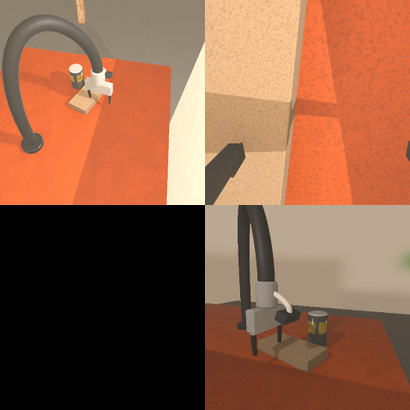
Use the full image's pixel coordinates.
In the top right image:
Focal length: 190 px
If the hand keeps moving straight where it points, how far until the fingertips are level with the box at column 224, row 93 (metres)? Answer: I'd say 0.006 m.
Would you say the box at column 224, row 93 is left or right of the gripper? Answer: I'm going with left.
